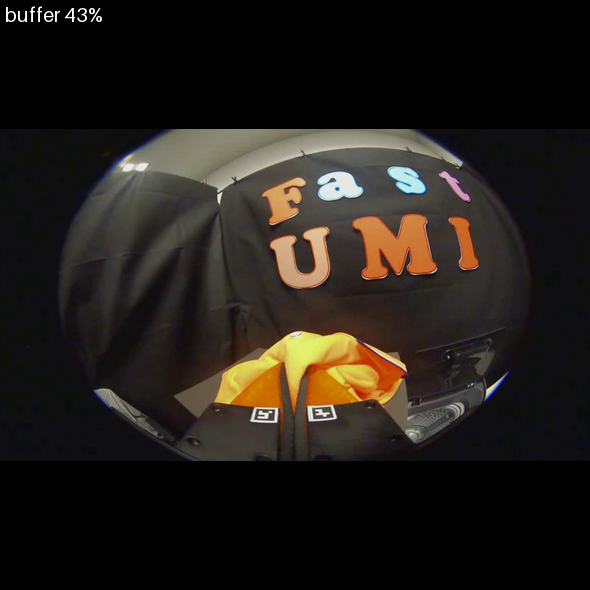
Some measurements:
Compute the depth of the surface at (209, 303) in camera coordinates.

Approx. 81.8 centimetres.

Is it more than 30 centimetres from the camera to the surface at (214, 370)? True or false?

True.

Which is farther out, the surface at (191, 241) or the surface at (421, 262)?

The surface at (191, 241).

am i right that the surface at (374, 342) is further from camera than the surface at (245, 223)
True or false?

False.

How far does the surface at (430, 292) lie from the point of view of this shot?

Approx. 56.0 centimetres.

